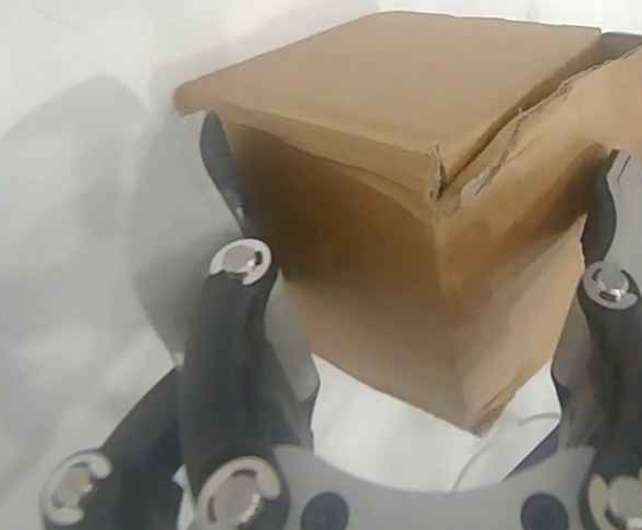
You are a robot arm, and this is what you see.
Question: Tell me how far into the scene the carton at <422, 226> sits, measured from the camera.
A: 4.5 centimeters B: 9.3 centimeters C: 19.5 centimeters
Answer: B

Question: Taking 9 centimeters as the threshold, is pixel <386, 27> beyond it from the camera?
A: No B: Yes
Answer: B

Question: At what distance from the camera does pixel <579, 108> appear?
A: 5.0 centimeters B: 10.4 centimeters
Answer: B

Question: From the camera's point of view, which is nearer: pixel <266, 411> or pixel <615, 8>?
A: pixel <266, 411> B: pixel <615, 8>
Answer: A

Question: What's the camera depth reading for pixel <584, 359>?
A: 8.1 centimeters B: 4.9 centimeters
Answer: A

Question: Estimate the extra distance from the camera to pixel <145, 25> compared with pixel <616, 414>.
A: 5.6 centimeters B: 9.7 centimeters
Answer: A

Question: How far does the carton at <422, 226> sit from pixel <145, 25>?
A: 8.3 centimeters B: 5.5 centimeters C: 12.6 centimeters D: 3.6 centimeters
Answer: A

